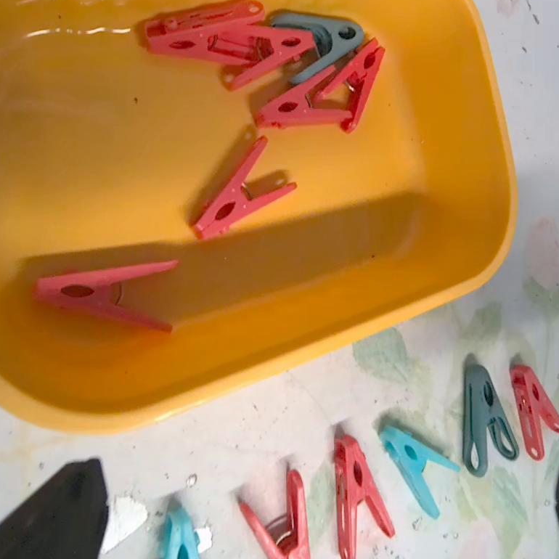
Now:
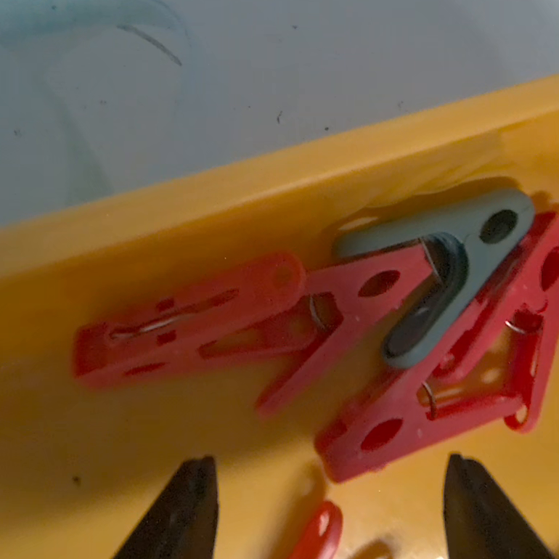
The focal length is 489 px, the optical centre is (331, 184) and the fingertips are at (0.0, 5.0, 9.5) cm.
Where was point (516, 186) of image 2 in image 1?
[357, 24]
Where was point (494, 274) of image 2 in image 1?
[343, 56]
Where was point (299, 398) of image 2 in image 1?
[246, 87]
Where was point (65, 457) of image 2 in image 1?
[131, 88]
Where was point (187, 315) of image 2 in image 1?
[205, 20]
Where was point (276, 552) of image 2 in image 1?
[229, 161]
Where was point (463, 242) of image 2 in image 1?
[330, 35]
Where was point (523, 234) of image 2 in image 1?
[358, 44]
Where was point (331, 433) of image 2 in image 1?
[263, 103]
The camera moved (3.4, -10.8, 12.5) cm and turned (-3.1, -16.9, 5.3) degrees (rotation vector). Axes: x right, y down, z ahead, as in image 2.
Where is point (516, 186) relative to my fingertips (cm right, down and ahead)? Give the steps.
Same point in image 1: (357, 24)
Lens distortion: small, but non-square pixels can throw off triangulation
Depth by eye ~ 14.0 cm
Right of the camera = (x - centre x) * depth / focal length = (516 - 331) * 14.0 / 489 = 5.3 cm
Down from the camera = (y - centre y) * depth / focal length = (186 - 184) * 14.0 / 489 = 0.1 cm
Offset = (right, down, depth) - fingertips = (5.3, 0.1, 14.0) - (0.0, 5.0, 9.5) = (5.3, -4.9, 4.5) cm
Between the fingers? no
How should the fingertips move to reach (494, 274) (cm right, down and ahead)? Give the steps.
Same point in image 1: (343, 56)
Lens distortion: small, but non-square pixels can throw off triangulation
Depth by eye ~ 13.5 cm
Right of the camera ~ 4.5 cm
Down from the camera ~ 2.3 cm
Offset = (right, down, depth) - fingertips = (4.5, 2.3, 13.5) - (0.0, 5.0, 9.5) = (4.5, -2.7, 4.0) cm
Between the fingers? no
